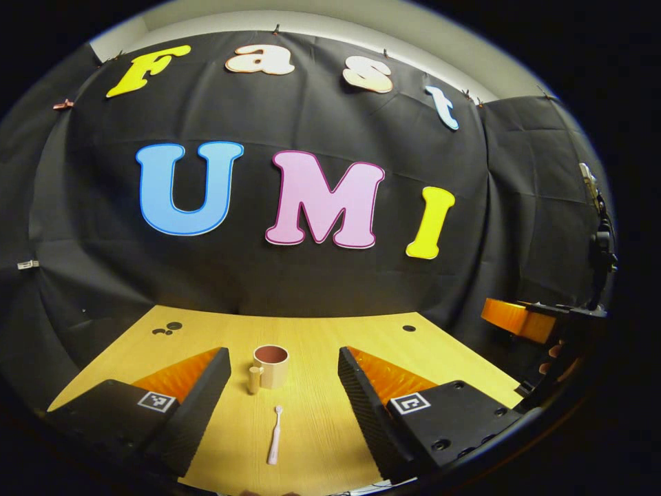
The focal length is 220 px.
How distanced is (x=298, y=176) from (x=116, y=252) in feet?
2.14

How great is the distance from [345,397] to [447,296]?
0.73m

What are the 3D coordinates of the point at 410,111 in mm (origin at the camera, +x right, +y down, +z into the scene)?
(318, -544, 614)

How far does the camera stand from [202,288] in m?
0.61

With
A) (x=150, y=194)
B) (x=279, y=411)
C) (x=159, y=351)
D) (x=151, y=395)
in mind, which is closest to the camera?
(x=151, y=395)

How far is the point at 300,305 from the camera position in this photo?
2.337ft

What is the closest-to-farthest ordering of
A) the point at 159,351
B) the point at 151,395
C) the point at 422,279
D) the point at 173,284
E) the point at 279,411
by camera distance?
the point at 151,395
the point at 279,411
the point at 159,351
the point at 173,284
the point at 422,279

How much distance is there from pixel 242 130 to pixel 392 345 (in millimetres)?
849

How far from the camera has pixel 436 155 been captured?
0.68m

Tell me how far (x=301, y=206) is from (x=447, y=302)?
815mm

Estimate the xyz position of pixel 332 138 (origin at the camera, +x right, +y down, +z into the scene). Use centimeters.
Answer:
(2.2, -36.4, 57.7)

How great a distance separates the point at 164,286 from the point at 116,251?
225 millimetres

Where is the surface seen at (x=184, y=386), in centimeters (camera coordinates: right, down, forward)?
(-6.8, 8.0, 7.1)

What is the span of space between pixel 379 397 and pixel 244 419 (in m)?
0.37

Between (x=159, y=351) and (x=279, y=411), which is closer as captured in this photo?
(x=279, y=411)

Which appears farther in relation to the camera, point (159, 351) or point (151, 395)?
point (159, 351)

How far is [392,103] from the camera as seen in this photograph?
59.4cm

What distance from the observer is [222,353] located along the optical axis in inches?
4.63

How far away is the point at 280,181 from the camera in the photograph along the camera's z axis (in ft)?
1.88

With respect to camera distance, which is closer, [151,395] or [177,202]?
[151,395]

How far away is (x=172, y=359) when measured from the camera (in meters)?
0.37

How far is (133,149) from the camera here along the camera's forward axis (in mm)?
399

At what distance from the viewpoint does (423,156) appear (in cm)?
66.6
